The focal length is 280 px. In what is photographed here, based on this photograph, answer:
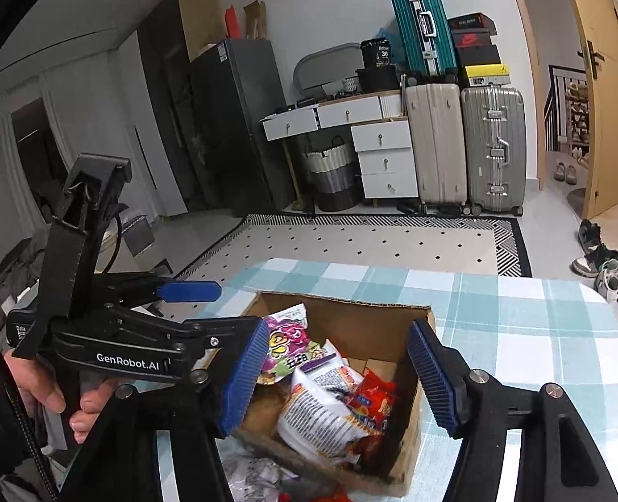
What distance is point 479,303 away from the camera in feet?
1.11

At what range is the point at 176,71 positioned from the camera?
206.8 cm

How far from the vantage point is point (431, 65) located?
4.005 feet

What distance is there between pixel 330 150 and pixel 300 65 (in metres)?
0.87

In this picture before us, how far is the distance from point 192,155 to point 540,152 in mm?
3173

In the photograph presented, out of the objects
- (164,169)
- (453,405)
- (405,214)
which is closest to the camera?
(453,405)

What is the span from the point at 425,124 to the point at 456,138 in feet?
0.68

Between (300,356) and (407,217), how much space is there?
1.66 metres

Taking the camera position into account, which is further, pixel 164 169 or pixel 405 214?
pixel 164 169

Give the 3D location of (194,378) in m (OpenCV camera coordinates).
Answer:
(-0.040, 0.043, 0.081)

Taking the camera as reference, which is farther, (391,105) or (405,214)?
(405,214)

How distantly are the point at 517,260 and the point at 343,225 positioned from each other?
114.4 cm

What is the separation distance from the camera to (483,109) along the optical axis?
114.6cm

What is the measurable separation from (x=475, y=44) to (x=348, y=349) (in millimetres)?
1853

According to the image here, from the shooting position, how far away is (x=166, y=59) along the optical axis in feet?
6.67

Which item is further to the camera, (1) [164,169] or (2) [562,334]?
(1) [164,169]

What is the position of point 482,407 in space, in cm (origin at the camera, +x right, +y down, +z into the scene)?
(5.0, 4.7, 5.9)

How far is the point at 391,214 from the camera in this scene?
1.83m

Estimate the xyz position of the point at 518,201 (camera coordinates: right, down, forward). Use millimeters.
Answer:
(1262, -317, 1293)

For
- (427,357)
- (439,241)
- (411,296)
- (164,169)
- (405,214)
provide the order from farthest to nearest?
(164,169)
(405,214)
(439,241)
(411,296)
(427,357)

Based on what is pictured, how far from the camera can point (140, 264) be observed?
1.61 meters

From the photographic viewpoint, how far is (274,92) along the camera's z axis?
6.840ft

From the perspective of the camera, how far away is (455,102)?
1222 mm
